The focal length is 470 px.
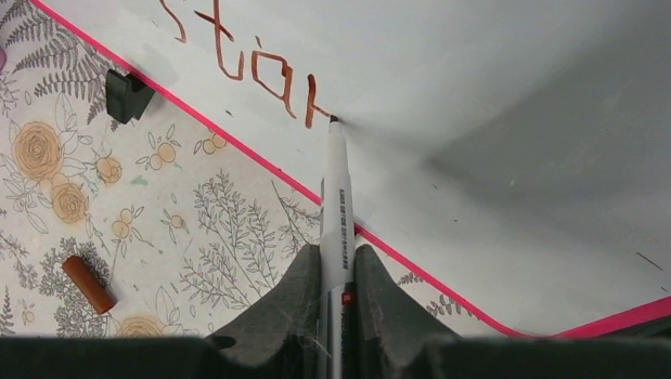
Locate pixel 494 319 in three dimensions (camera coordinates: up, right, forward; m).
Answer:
(-0.063, 0.077, 0.224)

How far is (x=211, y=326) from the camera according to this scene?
292mm

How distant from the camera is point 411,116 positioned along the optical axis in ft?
0.517

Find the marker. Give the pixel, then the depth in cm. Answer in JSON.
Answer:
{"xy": [336, 192], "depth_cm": 14.6}

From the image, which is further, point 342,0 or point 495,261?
point 495,261

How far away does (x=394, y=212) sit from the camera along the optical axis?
0.688 feet

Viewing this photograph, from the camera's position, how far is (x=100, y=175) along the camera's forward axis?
304mm

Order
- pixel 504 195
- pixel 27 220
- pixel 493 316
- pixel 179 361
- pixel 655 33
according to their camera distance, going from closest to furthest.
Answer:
pixel 179 361
pixel 655 33
pixel 504 195
pixel 493 316
pixel 27 220

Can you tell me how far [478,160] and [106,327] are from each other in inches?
10.80

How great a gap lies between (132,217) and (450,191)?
214 millimetres

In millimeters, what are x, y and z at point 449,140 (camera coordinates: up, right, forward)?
(16, 38, 155)

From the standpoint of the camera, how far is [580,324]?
0.186 meters

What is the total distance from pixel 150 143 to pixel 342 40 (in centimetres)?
18.4

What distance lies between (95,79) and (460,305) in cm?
26.1

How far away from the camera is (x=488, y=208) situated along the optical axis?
0.168 metres

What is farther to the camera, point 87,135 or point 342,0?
point 87,135

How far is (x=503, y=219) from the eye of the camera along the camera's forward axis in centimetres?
16.8

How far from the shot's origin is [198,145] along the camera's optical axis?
28.4 centimetres
